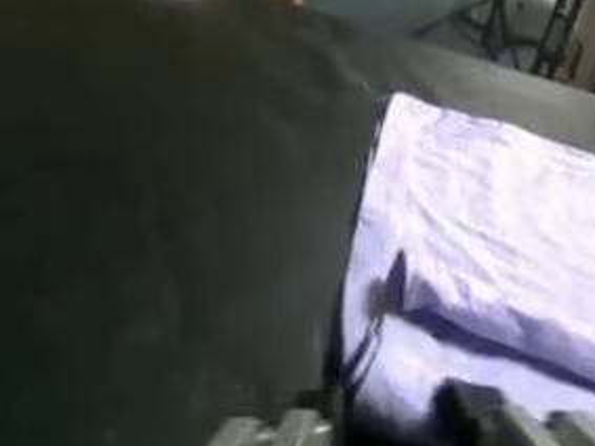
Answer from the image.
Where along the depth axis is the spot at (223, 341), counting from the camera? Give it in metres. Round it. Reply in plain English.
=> The camera is separated from the spot at (223, 341) by 0.25 m.
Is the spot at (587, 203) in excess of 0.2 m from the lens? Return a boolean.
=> true
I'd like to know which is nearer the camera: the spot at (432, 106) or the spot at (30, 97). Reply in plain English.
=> Between the spot at (30, 97) and the spot at (432, 106), the nearer to the camera turns out to be the spot at (30, 97).
